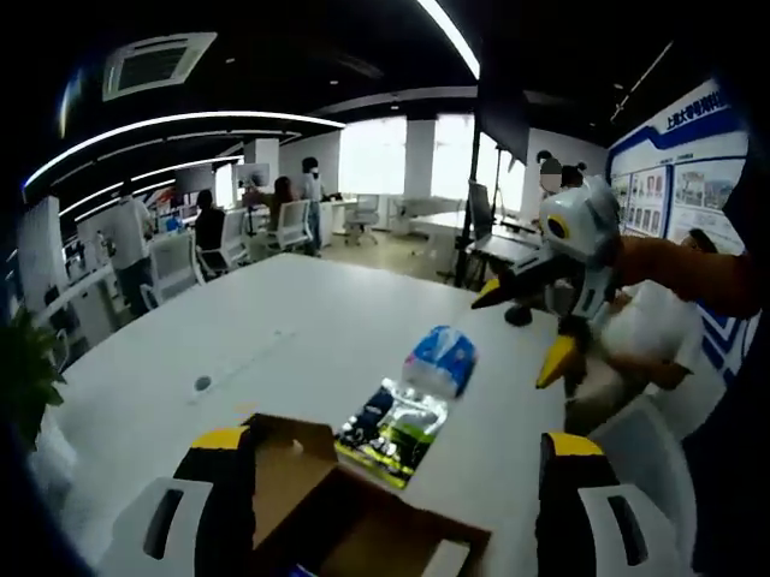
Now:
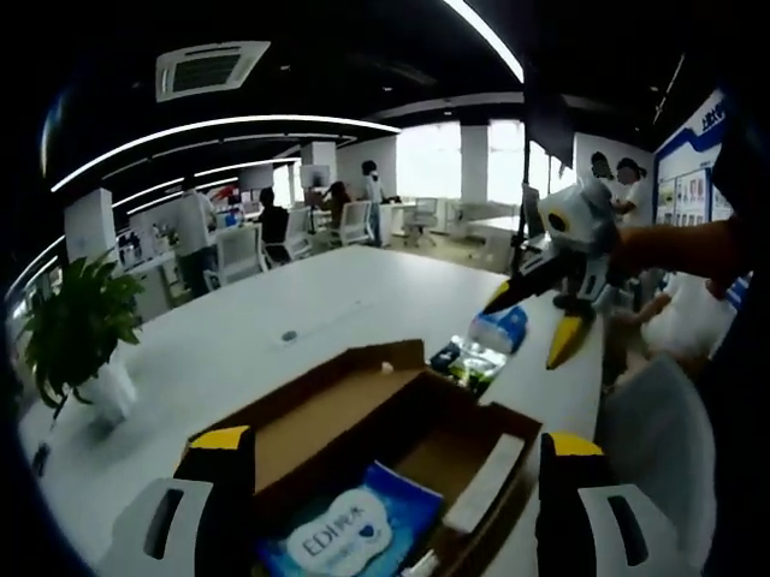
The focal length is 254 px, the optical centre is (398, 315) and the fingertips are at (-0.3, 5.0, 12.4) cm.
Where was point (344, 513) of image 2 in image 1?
out of view
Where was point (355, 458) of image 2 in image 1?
[275, 565]
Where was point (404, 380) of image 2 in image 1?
[313, 480]
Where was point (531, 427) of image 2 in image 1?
[475, 534]
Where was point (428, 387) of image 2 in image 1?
[345, 483]
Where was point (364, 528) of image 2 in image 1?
out of view
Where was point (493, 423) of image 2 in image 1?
[430, 527]
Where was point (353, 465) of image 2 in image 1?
[275, 571]
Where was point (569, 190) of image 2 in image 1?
[571, 196]
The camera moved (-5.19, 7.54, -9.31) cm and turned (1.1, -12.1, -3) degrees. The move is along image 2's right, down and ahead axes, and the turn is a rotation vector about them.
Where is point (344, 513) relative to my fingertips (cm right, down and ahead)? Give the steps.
Match in image 1: out of view, so can't triangulate
Estimated depth ≈ 19.0 cm
Right of the camera ≈ -5.3 cm
Down from the camera ≈ 19.5 cm
Offset = (right, down, depth) − fingertips = (-5.3, 19.5, 19.0) − (-0.3, 5.0, 12.4) = (-5.0, 14.5, 6.6) cm
Between the fingers? no
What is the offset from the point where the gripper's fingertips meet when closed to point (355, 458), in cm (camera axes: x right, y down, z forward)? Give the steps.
Match in image 1: (275, 565)
Lens distortion: too large to triangulate
Estimated depth ≈ 23.8 cm
Right of the camera ≈ -4.6 cm
Down from the camera ≈ 15.3 cm
Offset = (right, down, depth) − fingertips = (-4.6, 15.3, 23.8) − (-0.3, 5.0, 12.4) = (-4.3, 10.3, 11.4) cm
Between the fingers? no
